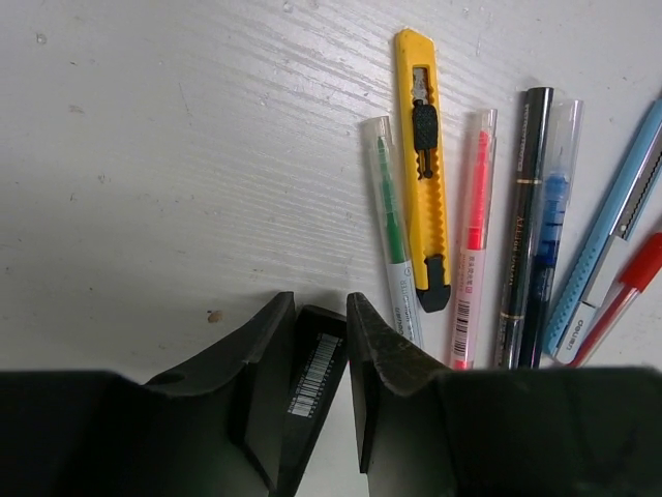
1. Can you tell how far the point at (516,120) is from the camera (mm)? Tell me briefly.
The distance between the lens and the point at (516,120) is 161 mm.
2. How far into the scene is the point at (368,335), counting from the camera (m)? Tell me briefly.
The estimated depth of the point at (368,335) from the camera is 0.098 m.
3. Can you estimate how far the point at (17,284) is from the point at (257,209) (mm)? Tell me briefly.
The distance of the point at (257,209) from the point at (17,284) is about 78 mm.
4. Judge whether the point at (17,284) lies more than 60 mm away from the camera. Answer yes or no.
yes
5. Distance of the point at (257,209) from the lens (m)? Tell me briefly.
The point at (257,209) appears at a camera distance of 0.141 m.
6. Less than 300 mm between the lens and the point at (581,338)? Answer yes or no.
yes
